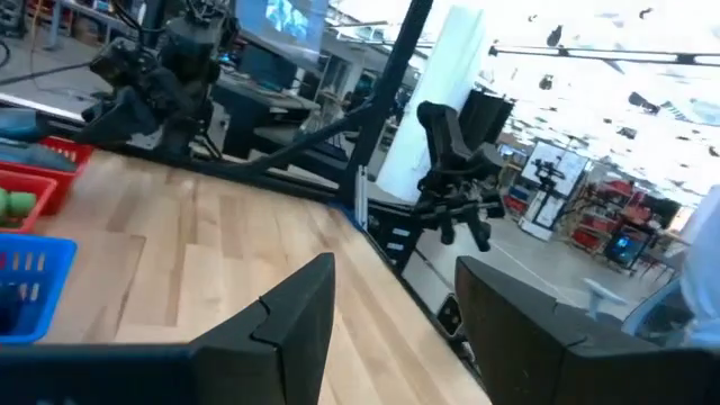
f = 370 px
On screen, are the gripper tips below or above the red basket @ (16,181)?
Below.
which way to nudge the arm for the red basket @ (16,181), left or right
Left.
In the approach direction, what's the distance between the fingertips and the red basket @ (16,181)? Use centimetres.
22.9 centimetres.
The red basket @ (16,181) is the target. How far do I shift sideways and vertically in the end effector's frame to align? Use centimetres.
33.8 centimetres left, 3.9 centimetres down.
